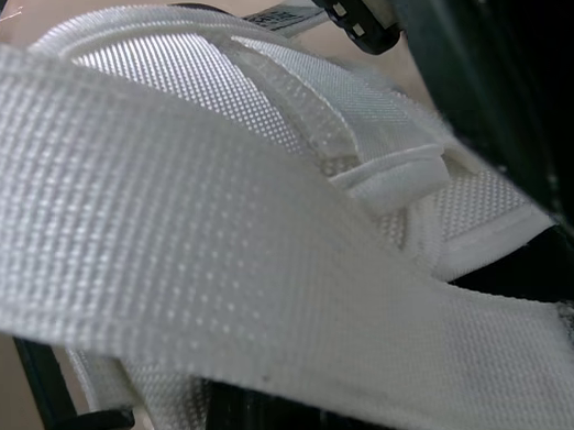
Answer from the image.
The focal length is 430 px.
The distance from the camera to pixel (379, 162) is 7.2cm.
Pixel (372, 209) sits 7.2cm from the camera.
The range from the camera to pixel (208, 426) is 5.9cm.
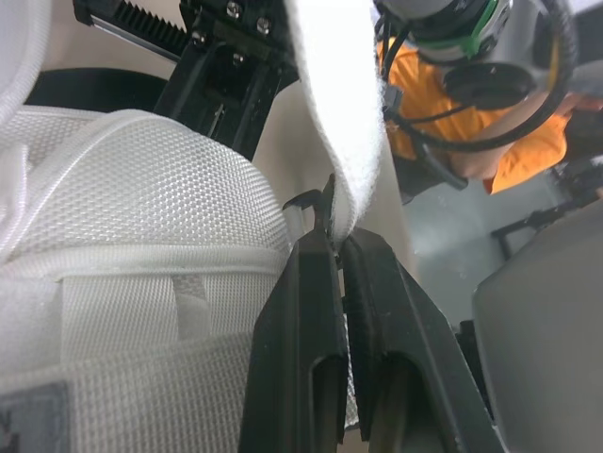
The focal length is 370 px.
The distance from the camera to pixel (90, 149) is 8.1cm.
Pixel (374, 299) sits 6.4cm from the camera.
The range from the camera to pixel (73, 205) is 7.8cm.
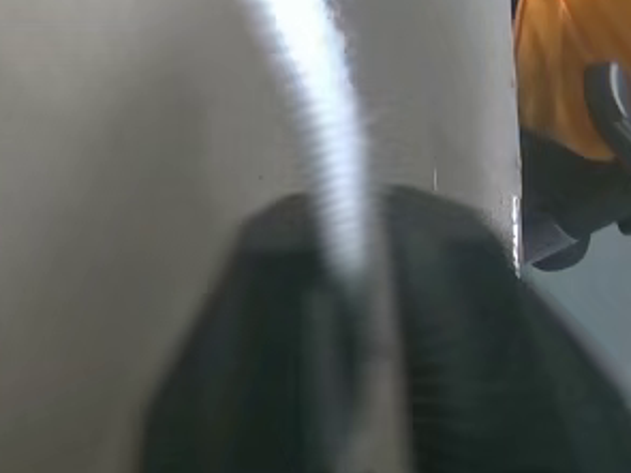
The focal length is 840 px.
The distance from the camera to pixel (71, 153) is 10.7cm.
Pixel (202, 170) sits 12.0cm from the camera.
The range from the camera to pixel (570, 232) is 98.1cm.
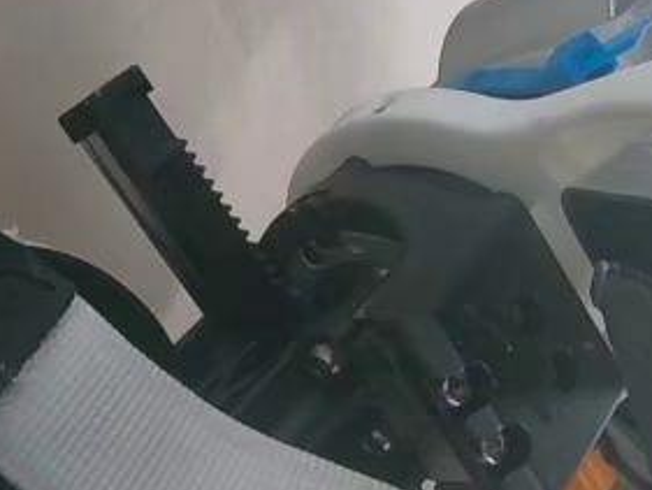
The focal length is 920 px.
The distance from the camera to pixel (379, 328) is 12.1cm.
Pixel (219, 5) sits 25.1cm from the camera.
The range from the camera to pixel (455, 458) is 12.3cm.
